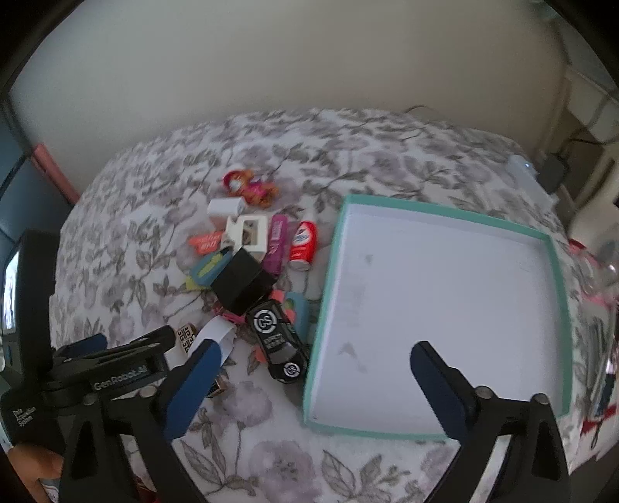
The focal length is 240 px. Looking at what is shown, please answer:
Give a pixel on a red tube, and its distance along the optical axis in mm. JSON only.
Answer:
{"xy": [304, 244], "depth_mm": 245}

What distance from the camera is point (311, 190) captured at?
0.299 meters

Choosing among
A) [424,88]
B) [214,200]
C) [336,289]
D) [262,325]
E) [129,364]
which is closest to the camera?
[129,364]

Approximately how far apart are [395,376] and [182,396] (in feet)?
0.584

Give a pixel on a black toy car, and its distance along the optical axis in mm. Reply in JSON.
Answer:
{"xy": [279, 344], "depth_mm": 175}

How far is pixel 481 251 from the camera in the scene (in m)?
0.233

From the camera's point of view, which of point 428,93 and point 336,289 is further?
point 428,93

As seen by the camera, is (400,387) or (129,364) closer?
(129,364)

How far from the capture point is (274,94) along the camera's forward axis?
0.436 metres

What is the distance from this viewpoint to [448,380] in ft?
0.229

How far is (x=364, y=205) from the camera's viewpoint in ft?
0.856

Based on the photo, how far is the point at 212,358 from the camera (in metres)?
0.095

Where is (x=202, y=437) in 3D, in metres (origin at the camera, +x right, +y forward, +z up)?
(-0.112, 0.178, -0.166)

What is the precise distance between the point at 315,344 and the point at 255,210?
0.661 ft

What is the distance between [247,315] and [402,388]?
0.496 ft

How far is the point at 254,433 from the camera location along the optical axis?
17.9cm

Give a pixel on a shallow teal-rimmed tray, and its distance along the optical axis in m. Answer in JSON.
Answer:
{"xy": [325, 310], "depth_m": 0.207}

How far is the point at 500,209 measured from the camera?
0.855 feet

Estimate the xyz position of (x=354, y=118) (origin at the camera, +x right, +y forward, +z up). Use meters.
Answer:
(0.081, 0.393, 0.304)

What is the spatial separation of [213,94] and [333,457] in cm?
73.0
